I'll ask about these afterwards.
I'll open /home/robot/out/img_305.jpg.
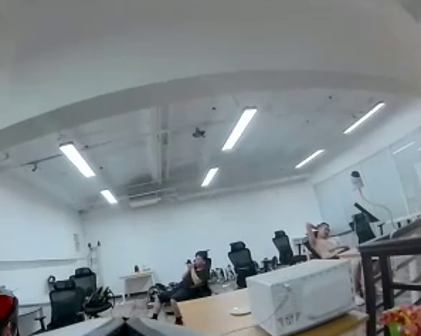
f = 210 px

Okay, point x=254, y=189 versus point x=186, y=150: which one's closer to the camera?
point x=186, y=150
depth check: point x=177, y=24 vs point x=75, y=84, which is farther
point x=177, y=24
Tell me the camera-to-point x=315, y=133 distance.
6.92 meters
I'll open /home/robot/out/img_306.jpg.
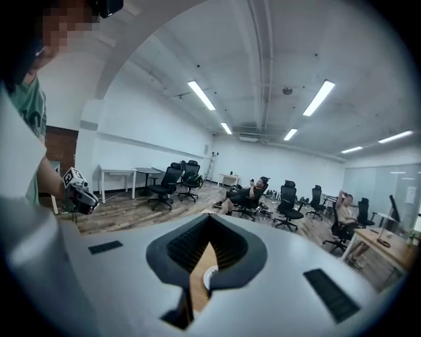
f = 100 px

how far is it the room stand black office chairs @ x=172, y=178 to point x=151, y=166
1.16 meters
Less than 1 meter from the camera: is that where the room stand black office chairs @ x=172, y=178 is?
no
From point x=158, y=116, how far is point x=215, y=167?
4.24 meters
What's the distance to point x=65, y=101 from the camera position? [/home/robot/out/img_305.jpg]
1.08 meters
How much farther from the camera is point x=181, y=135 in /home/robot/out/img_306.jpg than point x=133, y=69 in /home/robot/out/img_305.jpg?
2.65 meters
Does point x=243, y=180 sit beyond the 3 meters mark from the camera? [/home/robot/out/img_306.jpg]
yes
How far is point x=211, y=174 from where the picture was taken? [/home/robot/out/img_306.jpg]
6.25 meters
